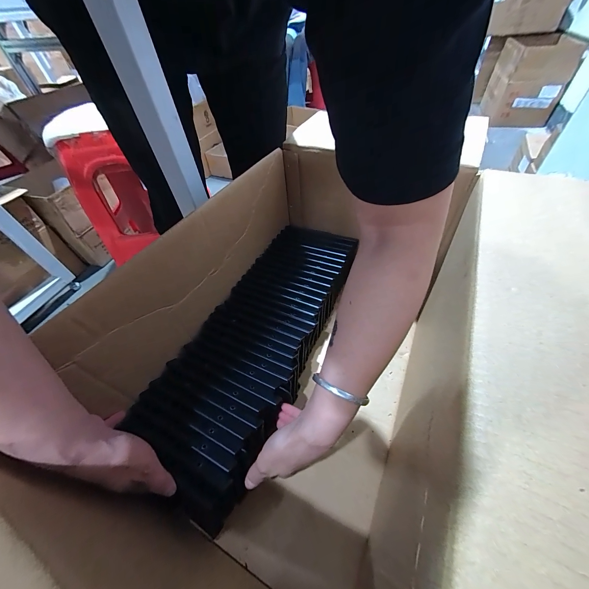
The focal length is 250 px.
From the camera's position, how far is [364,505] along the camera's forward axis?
31.7 centimetres

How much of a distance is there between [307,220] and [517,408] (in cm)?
48.3

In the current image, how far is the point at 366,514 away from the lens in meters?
0.31

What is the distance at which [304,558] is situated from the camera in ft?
0.96

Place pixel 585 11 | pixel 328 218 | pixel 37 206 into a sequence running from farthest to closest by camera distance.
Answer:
pixel 585 11
pixel 37 206
pixel 328 218

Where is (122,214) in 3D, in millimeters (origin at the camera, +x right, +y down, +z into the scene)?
(-752, -347, 1102)

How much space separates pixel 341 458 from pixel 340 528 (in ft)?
0.23

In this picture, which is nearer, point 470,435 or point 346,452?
point 470,435

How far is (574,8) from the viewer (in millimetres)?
1517

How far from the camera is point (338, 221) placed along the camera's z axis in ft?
1.76

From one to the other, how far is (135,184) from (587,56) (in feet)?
8.08

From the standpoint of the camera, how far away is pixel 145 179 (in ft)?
1.64

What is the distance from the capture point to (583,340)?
175mm

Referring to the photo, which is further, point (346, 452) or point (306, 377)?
point (306, 377)

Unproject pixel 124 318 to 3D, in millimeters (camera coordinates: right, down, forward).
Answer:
(-205, 29, 305)

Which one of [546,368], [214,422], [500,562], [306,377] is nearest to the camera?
[500,562]

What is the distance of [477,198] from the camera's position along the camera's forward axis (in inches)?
12.46

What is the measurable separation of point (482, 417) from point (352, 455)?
25.1 centimetres

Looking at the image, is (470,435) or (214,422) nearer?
(470,435)

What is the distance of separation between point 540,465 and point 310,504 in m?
0.28

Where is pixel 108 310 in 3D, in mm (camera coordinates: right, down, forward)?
(-208, 18, 284)

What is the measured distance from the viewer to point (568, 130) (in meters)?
0.75

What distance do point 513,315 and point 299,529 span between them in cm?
33.6
